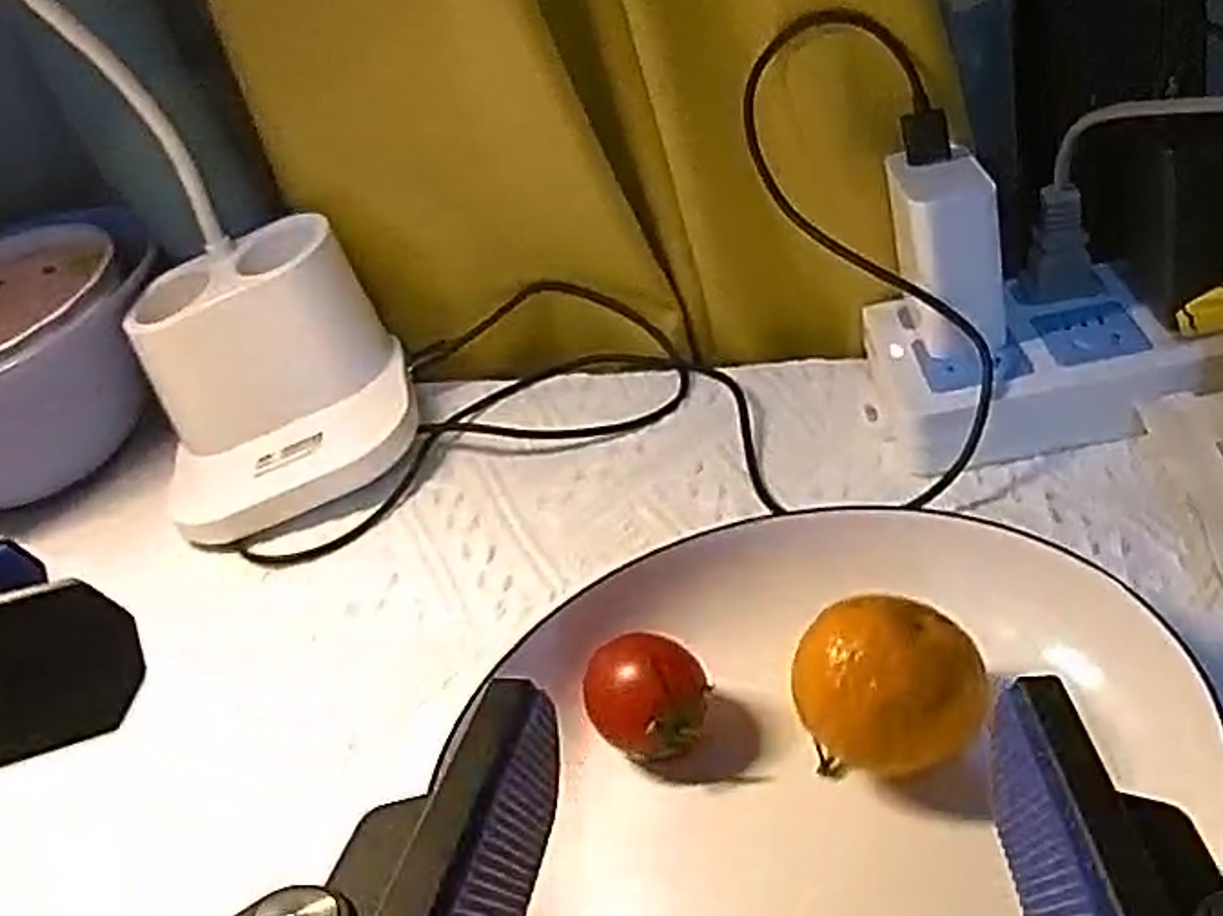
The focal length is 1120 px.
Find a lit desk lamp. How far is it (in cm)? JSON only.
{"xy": [282, 387], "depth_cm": 39.1}
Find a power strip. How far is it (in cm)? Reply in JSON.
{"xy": [1026, 360], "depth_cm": 35.2}
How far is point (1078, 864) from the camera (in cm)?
8.7
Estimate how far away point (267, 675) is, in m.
0.31
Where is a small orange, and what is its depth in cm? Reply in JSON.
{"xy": [890, 686], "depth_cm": 23.3}
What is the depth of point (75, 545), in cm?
37.6
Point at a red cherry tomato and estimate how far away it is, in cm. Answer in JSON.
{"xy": [648, 695], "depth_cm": 25.5}
